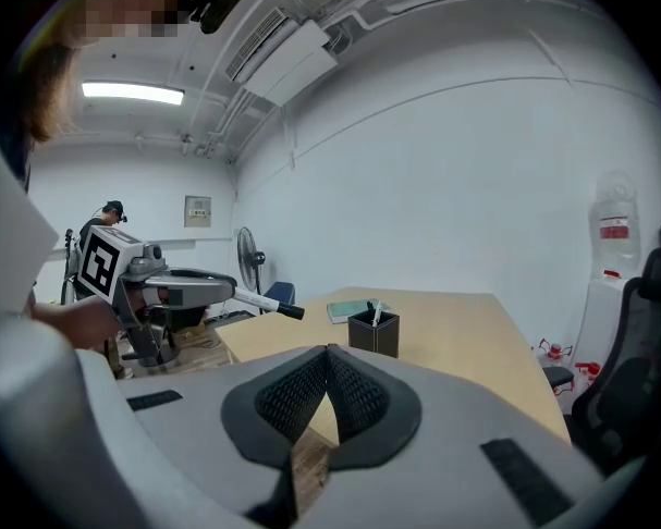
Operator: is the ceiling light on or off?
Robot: On.
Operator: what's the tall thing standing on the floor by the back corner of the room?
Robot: It's a black pedestal fan.
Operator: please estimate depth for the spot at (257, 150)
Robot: The spot at (257, 150) sits about 213.4 cm away.
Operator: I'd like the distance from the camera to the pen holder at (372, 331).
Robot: That's 31.3 cm.
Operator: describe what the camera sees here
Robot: A gripper's black jaws point at a light wood table with a black pen holder and a green book-like item on it, while another handheld gripper with a square marker holds a black-and-white marker pen on the left, in a white-walled room with a fan, a water dispenser bottle, an office chair and a person in the background.
